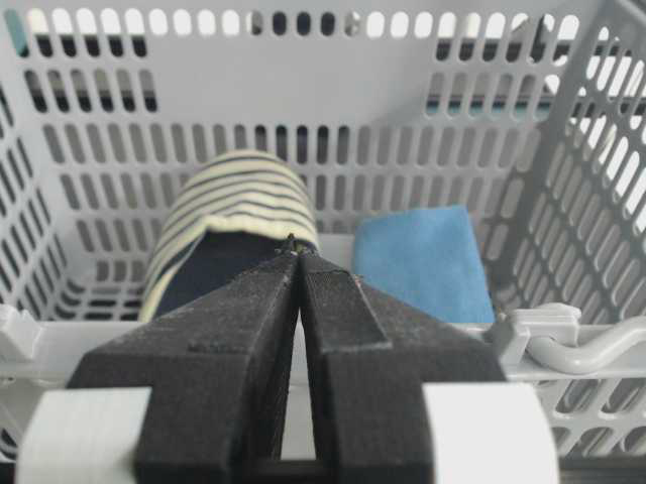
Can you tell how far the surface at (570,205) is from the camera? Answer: 17.9 inches.
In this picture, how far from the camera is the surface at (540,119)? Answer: 19.6 inches.
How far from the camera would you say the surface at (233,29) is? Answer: 17.4 inches.
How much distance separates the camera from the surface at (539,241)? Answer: 20.1 inches.
